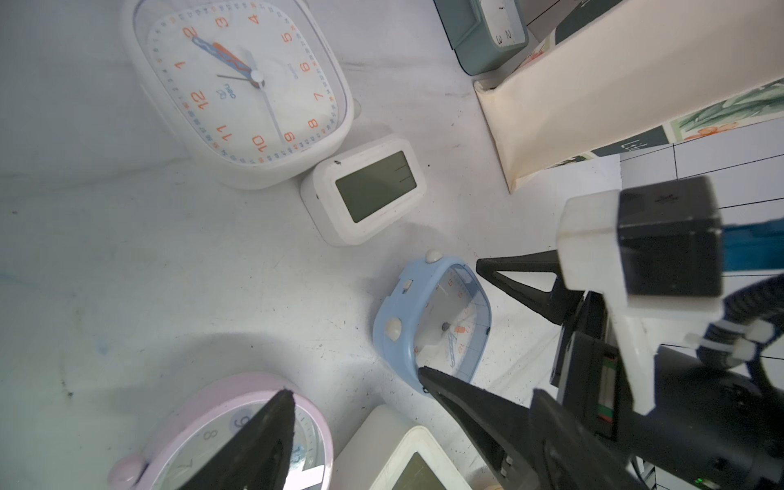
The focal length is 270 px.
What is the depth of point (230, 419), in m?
0.13
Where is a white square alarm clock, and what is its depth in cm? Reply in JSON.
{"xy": [363, 188], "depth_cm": 18.8}
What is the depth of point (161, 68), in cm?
12.3
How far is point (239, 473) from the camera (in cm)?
6.5
